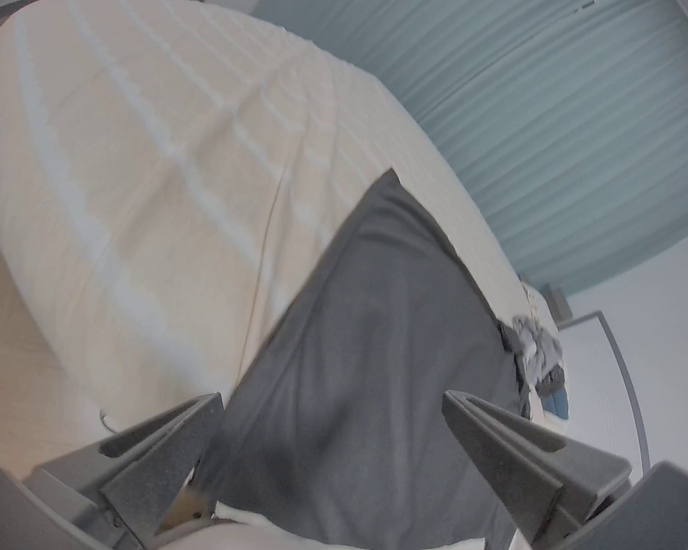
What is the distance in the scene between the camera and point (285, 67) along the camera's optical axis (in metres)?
0.328

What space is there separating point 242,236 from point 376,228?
0.529 ft

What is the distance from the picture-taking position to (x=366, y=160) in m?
0.354

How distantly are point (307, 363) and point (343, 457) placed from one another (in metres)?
0.067

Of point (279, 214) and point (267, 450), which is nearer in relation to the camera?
point (267, 450)

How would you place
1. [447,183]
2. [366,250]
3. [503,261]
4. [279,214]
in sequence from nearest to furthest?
1. [279,214]
2. [366,250]
3. [447,183]
4. [503,261]

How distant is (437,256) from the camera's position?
0.373 metres

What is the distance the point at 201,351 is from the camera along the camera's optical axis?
0.109 metres

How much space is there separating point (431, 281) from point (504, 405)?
293 millimetres

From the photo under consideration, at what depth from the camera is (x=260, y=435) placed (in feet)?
0.353

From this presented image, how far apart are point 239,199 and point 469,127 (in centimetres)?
164.2

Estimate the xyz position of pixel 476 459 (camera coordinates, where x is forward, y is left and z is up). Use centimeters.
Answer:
(6.2, -4.5, -6.1)

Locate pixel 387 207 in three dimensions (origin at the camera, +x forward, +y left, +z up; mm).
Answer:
(312, -58, 89)

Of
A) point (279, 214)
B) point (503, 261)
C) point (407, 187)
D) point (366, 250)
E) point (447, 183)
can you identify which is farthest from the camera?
point (503, 261)

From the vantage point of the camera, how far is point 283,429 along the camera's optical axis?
0.381ft

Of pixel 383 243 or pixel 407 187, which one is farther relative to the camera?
pixel 407 187

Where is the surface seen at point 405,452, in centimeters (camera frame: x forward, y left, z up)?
(16.6, -5.2, -14.4)

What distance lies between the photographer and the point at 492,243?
3.287 feet

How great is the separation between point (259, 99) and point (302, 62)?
0.302 metres

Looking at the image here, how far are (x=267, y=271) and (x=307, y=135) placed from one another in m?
0.199

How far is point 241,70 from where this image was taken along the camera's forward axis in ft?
0.777

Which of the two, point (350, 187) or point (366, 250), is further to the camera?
point (350, 187)

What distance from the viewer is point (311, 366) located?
0.144m
